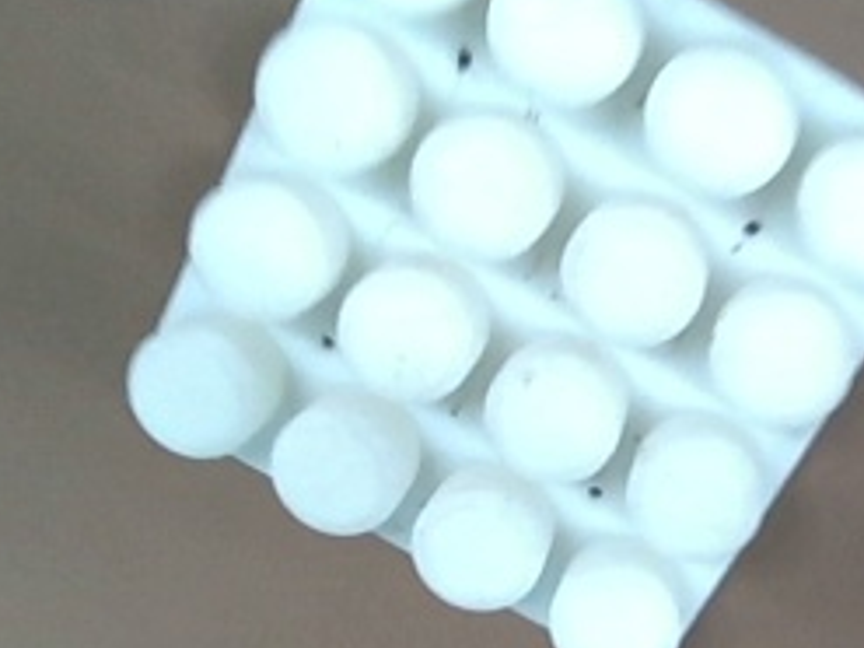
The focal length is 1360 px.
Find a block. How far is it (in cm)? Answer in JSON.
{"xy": [557, 246], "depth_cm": 26.6}
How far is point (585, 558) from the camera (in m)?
0.278
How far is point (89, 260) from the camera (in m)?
0.280
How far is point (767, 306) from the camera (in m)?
0.250
